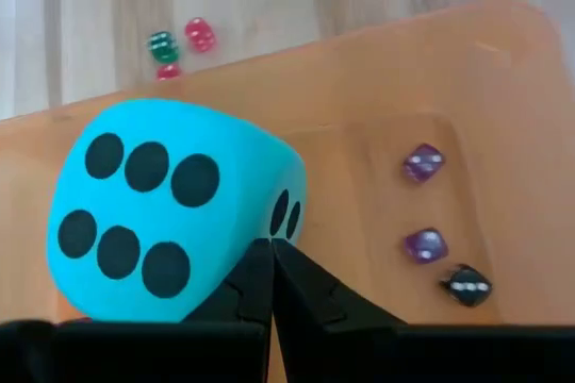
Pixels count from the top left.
Query: The arm sets a ruler down so it separates the purple die at pixel [425, 160] from the tiny green die at pixel [163, 46]. Which side of the ruler is the purple die at pixel [425, 160] on in the image, left or right?
Result: right
Query: If a finger tracing straight across the picture must touch the tiny green die at pixel [163, 46] before the purple die at pixel [425, 160], does it start from the left or right?
Result: left
